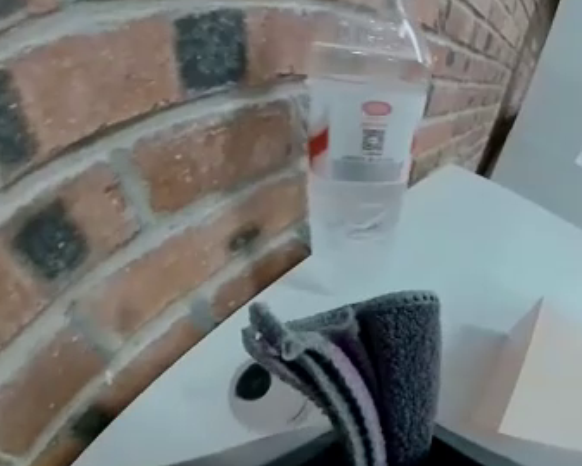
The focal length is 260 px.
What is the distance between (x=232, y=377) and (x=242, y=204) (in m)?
0.123

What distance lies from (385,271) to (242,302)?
13.7 cm

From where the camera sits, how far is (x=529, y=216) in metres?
0.294

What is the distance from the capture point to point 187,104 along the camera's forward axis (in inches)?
5.86

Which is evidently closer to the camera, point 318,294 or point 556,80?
point 318,294

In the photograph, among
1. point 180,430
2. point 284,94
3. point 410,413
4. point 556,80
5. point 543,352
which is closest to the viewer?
point 410,413

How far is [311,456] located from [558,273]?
346mm

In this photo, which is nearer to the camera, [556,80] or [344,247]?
[344,247]

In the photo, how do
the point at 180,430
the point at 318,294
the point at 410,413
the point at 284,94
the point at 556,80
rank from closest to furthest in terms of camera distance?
the point at 410,413
the point at 180,430
the point at 284,94
the point at 318,294
the point at 556,80

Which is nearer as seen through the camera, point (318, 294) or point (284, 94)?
point (284, 94)

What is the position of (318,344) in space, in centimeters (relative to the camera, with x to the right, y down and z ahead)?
(0.7, 3.3, 7.4)

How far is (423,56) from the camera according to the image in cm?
11.3

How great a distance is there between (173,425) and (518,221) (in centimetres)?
45.4

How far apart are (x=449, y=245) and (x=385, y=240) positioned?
12.7 cm

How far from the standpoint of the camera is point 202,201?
18.2 cm

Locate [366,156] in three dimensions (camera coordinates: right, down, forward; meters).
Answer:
(0.036, -0.040, 0.132)

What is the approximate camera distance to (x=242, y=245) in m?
0.222

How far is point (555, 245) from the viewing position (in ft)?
0.788

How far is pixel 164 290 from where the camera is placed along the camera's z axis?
0.183m

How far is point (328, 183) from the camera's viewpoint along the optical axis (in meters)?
0.151

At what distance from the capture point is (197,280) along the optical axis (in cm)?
20.1

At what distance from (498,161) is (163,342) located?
3.438 feet

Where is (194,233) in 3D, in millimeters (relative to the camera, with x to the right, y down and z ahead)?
(-65, -1, 186)
